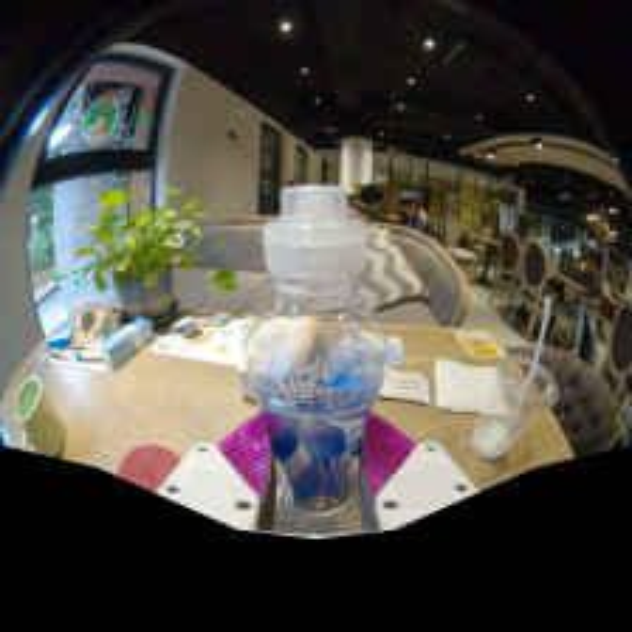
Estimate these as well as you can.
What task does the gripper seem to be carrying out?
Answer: Grasping a plastic bottle
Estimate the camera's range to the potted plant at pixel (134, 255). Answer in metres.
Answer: About 0.34 m.
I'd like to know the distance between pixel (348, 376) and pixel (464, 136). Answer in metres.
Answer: Roughly 5.90 m.
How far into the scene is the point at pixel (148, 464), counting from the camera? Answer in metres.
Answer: About 0.18 m from the camera.
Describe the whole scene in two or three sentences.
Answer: A gripper with magenta pads holds a clear plastic bottle with a blue label and a whitish cap over a wooden table in what looks like a café or restaurant. On the table are a potted plant, a green cup, a clear cup with a straw, a red round coaster and some papers and napkins. Behind it are a grey sofa with a zigzag-patterned pillow, chairs and a few people under a dark ceiling with small lights.
